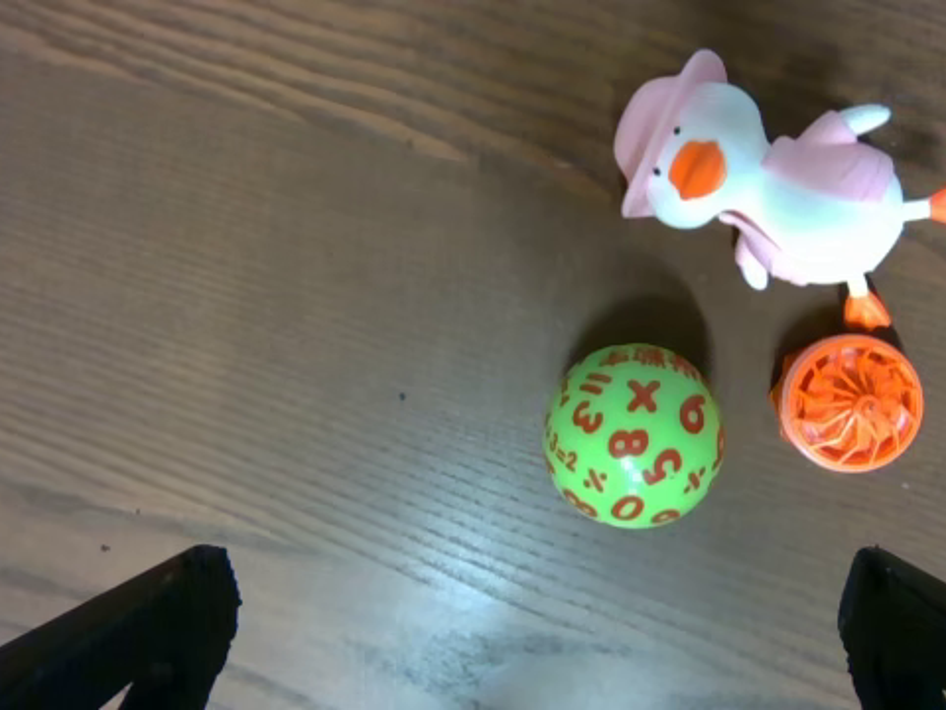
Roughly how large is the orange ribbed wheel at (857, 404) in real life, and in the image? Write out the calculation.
Real size ~ 5.2 cm
Edges: (777, 404), (921, 404)
Size in the image = 921 - 777 = 144 px
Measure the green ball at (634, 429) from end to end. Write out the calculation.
Real size ~ 6.2 cm
Edges: (634, 346), (634, 527)
Size in the image = 527 - 346 = 181 px
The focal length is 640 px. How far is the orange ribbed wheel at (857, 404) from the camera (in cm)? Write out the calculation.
Depth = focal length * real size / size in the image = 640 * 5.2 / 144 = 23.1 cm
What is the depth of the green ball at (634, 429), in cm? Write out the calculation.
Depth = focal length * real size / size in the image = 640 * 6.2 / 181 = 21.9 cm
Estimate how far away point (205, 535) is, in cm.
28.9
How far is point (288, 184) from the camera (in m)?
0.279
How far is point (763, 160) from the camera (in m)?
0.222
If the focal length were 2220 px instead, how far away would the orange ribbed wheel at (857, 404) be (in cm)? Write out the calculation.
Depth = focal length * real size / size in the image = 2220 * 5.2 / 144 = 80.2 cm
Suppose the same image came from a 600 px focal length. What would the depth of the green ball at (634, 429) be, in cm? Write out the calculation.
Depth = focal length * real size / size in the image = 600 * 6.2 / 181 = 20.6 cm
